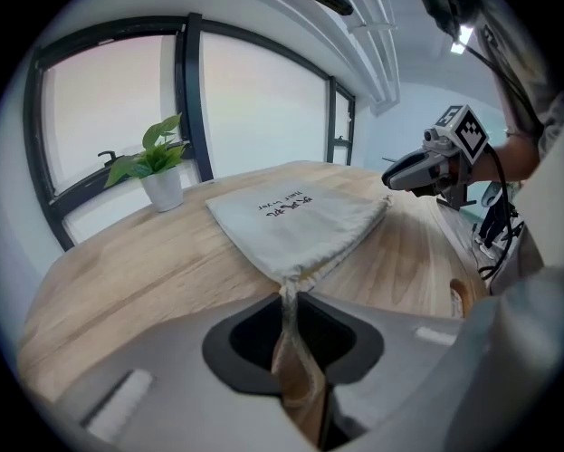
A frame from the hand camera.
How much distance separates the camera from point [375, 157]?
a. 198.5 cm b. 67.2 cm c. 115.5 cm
a.
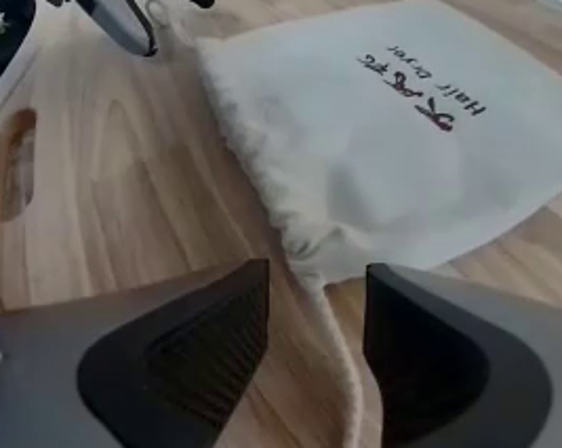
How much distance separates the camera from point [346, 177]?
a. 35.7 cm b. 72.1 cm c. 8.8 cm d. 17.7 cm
d.
